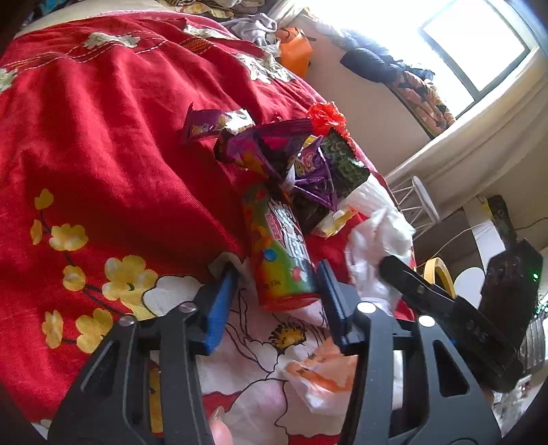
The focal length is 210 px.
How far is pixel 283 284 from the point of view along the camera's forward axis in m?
0.096

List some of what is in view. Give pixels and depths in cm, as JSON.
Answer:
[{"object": "colourful candy wrapper", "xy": [277, 250], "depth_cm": 10.6}, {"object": "red flowered blanket", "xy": [103, 144], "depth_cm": 8.8}]

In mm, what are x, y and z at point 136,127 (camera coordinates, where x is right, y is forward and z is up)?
(-92, 110, 61)

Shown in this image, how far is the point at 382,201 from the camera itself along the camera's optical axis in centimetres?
19.7

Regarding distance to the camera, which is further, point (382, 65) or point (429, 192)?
point (429, 192)

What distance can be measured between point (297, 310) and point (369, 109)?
5.082 feet

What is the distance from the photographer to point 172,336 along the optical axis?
0.059m

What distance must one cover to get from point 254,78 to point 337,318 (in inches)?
12.72

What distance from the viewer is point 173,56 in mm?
198

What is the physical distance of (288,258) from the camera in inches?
4.08

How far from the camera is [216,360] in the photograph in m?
0.090

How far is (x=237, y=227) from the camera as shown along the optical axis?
130mm

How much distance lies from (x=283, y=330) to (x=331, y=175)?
105mm

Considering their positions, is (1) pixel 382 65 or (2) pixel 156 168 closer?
(2) pixel 156 168

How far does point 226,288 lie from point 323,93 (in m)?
1.663

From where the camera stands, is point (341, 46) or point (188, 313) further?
point (341, 46)

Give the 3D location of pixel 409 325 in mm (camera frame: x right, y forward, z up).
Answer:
(60, 70, -48)

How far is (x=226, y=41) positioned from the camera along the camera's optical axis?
313 mm
